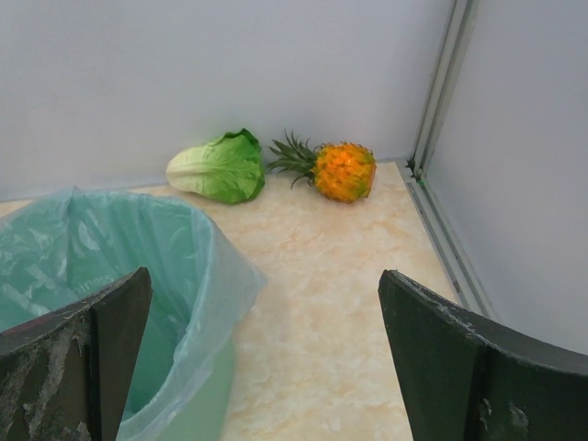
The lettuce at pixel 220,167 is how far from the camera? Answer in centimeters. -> 68.7cm
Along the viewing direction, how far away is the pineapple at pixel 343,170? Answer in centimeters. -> 66.0cm
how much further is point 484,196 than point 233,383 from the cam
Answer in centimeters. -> 12.2cm
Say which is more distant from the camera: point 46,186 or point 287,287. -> point 46,186
